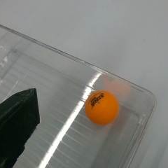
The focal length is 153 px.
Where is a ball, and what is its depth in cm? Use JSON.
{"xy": [101, 107], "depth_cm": 16.5}
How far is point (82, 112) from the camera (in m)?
0.21
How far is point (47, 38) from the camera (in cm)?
27.4
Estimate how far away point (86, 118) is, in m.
0.21
